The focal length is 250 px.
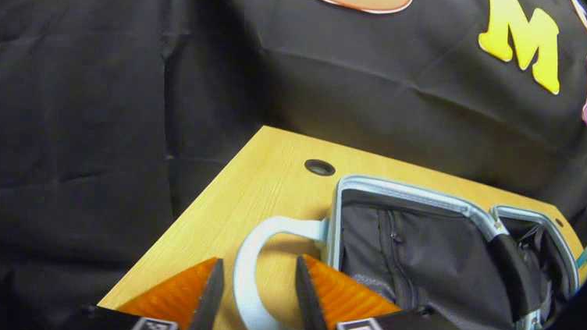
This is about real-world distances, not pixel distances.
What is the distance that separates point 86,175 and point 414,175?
69.7cm

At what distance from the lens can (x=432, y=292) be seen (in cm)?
16.2

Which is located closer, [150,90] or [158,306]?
[158,306]

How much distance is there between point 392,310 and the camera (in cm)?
8.3

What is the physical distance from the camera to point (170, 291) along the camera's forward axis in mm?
93

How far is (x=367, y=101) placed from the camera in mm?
493

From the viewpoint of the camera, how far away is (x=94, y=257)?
0.47 metres

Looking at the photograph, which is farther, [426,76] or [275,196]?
[426,76]

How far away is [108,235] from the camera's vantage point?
48.0cm

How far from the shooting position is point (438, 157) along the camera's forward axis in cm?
52.5

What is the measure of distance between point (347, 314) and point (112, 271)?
28.96 inches

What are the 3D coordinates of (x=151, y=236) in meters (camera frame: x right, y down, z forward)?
(-0.375, 0.225, 0.570)

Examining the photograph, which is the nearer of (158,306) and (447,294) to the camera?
(158,306)

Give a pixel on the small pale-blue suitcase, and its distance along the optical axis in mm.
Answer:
(418,253), 204 mm

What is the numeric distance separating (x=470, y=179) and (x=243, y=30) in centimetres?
68.0

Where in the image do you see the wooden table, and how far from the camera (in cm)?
(254, 184), 32.3 cm

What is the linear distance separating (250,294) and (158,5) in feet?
1.86

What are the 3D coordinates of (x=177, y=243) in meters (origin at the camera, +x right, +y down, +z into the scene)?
(-0.103, 0.081, 0.198)

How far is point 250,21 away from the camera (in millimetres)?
433
